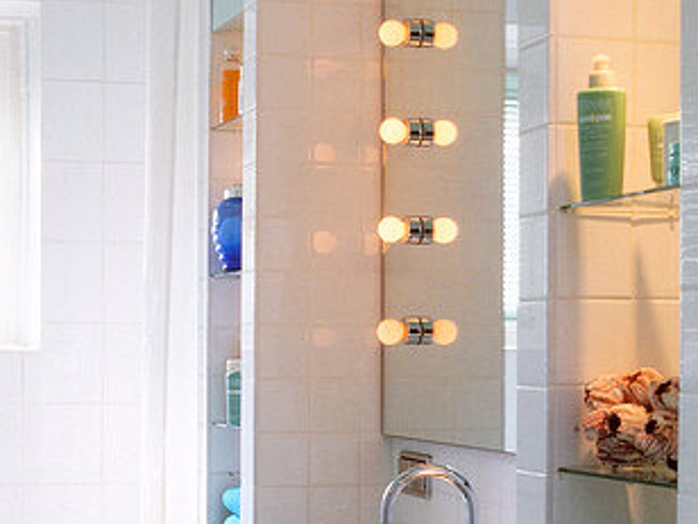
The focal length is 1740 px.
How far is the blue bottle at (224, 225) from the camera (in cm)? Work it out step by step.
Endpoints: (227, 187), (226, 276)
Real size: about 18.0 cm
Apparent size = sqrt((227 - 226)^2 + (276 - 187)^2) = 89 px
Distance = focal length * real size / apparent size = 1740 * 18.0 / 89 = 351.9 cm
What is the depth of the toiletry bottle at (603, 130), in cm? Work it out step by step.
Endpoints: (601, 56), (601, 201)
Real size: about 17.0 cm
Apparent size = 201 - 56 = 145 px
Distance = focal length * real size / apparent size = 1740 * 17.0 / 145 = 204.0 cm
